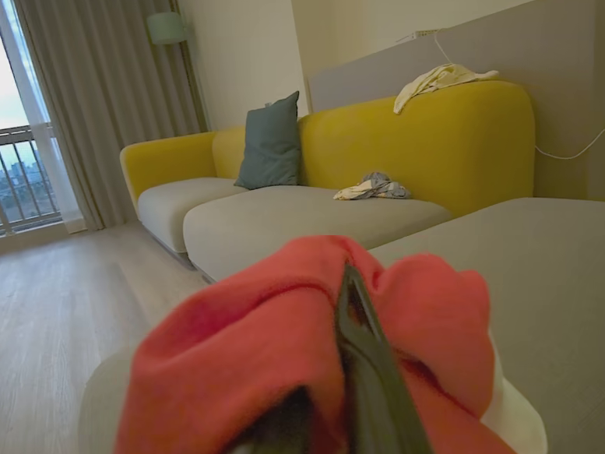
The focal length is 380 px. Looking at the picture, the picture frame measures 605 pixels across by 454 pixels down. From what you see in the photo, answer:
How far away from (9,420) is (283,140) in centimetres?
136.6

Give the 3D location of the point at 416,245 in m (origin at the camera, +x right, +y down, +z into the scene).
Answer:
(0.221, 0.037, 0.741)

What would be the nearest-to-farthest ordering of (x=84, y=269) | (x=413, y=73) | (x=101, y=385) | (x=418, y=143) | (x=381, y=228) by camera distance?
(x=101, y=385) < (x=381, y=228) < (x=418, y=143) < (x=413, y=73) < (x=84, y=269)

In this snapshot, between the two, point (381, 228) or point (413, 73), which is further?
point (413, 73)

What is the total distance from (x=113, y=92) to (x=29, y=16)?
74.5cm

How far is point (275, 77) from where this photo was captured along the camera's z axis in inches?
95.16

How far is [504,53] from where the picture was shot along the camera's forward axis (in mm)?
1145

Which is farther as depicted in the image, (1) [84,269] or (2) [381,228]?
(1) [84,269]

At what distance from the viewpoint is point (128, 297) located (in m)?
1.79

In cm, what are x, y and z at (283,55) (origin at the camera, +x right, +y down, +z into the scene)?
(-10.9, -101.5, 227.3)

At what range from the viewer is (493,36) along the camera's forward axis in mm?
1161

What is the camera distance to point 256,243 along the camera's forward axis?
1.07 m

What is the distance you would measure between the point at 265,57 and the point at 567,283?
2.34 metres

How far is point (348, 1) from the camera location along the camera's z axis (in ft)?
6.76

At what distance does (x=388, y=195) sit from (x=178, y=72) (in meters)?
2.99

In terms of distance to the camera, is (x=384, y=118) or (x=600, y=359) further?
(x=384, y=118)

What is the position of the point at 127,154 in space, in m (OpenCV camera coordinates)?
(-1.202, -0.500, 2.726)

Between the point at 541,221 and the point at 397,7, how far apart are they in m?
1.48

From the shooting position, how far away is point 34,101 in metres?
3.12

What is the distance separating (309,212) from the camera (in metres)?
1.19

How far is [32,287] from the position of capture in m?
2.16

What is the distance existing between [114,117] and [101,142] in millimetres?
237

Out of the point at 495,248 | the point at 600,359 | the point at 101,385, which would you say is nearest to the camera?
the point at 600,359
